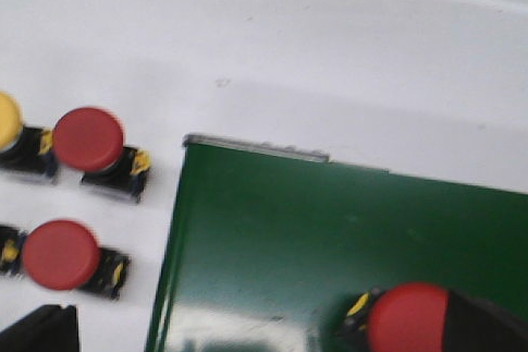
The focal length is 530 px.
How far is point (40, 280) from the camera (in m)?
0.265
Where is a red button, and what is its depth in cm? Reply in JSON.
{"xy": [61, 253], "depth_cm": 26.7}
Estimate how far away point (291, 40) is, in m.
0.386
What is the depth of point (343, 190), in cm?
28.4
